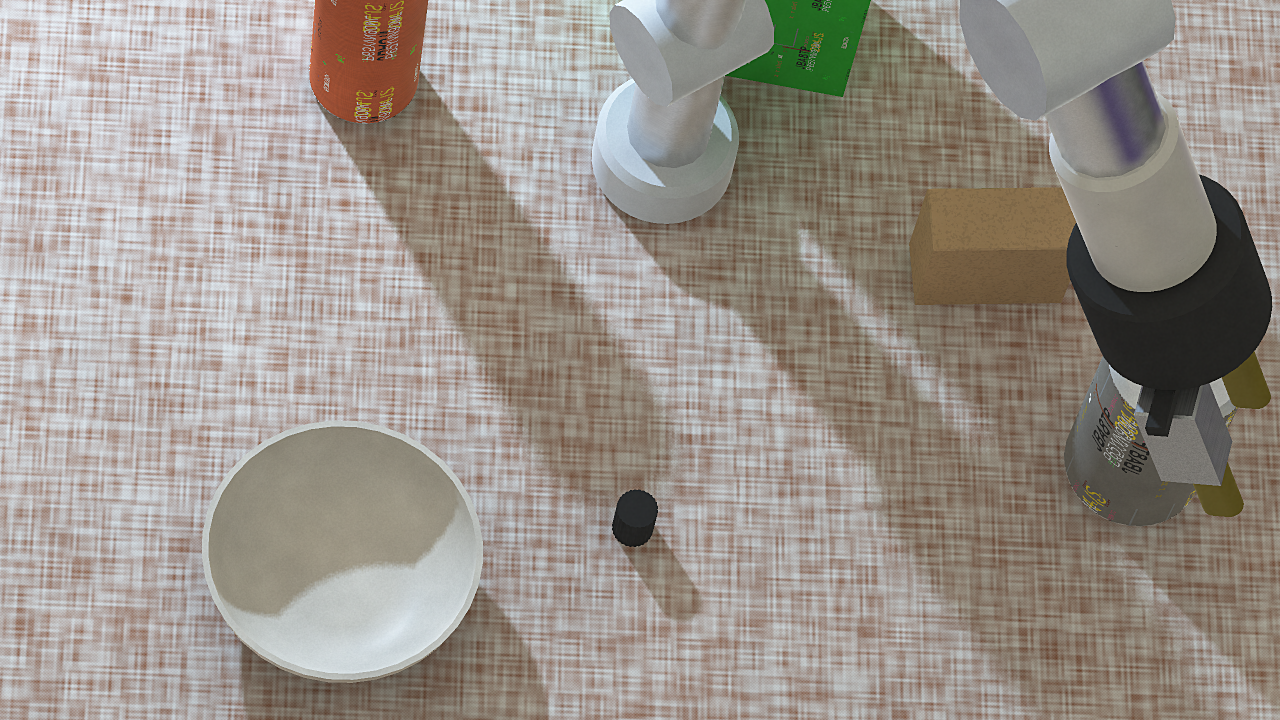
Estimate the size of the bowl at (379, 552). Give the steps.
Real size ≈ 12.8 cm
Edge pixels: (202, 552), (482, 552)
Size in pixels = 482 − 202 = 280 px
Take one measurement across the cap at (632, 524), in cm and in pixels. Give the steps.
Real size ≈ 2.7 cm
Edge pixels: (628, 545), (641, 490)
Size in pixels = √((641 − 628)² + (545 − 490)²) = 57 px
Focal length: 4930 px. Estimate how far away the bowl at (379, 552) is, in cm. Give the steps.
Depth = focal length × real size / size in pixels = 4930 × 12.8 / 280 = 225.4 cm
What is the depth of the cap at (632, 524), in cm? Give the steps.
Depth = focal length × real size / size in pixels = 4930 × 2.7 / 57 = 233.5 cm
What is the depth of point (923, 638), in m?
2.305
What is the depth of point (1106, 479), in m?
2.303
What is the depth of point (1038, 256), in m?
2.337
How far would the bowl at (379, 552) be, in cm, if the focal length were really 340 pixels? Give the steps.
Depth = focal length × real size / size in pixels = 340 × 12.8 / 280 = 15.5 cm
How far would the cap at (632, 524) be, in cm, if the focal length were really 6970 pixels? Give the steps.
Depth = focal length × real size / size in pixels = 6970 × 2.7 / 57 = 330.2 cm
